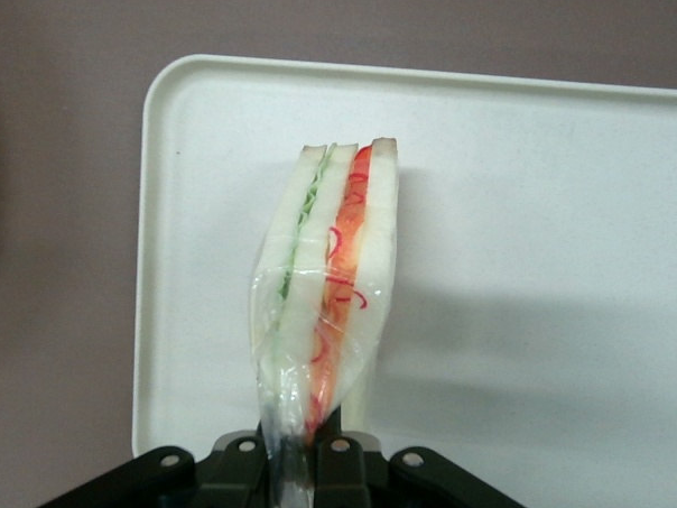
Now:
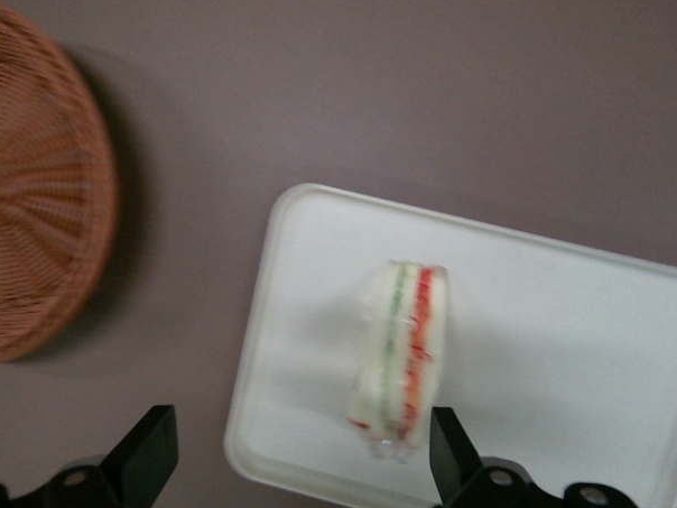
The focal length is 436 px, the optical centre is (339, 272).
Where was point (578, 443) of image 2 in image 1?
[640, 399]
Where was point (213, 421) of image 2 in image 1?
[115, 422]
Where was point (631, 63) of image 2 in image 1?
out of view
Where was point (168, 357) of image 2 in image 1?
[43, 342]
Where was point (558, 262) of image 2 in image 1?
[578, 123]
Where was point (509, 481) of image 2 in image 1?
on the gripper
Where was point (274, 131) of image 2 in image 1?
out of view
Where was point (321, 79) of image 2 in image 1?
out of view
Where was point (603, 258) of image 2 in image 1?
[650, 105]
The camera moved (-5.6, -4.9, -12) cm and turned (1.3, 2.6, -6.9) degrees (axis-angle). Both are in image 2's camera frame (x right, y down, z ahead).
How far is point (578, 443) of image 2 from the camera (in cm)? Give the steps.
Match in image 1: (640, 399)
Lens distortion: small
Corrected for the turn = (640, 399) rotated by (-1.3, -2.6, 6.9) degrees = (596, 439)
Disparity in x = 596 - 578 = 18 px
Pixels from centre = 596 - 339 = 257 px
Depth = (focal length × move right - pixels from centre × move ahead) / disparity = (436 × (-5.6) - 257 × (-12)) / 18 = (-2441.6 - (-3084)) / 18 = 642.4 / 18 = 35.7 cm
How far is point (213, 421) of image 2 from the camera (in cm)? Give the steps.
Match in image 1: (115, 422)
Lens distortion: small
Corrected for the turn = (115, 422) rotated by (-1.3, -2.6, 6.9) degrees = (70, 407)
Disparity in x = 70 - 213 = -143 px
Pixels from centre = 70 - 339 = -269 px
Depth = (focal length × move right - pixels from centre × move ahead) / disparity = (436 × (-5.6) - (-269) × (-12)) / (-143) = (-2441.6 - 3228) / (-143) = -5669.6 / (-143) = 39.6 cm
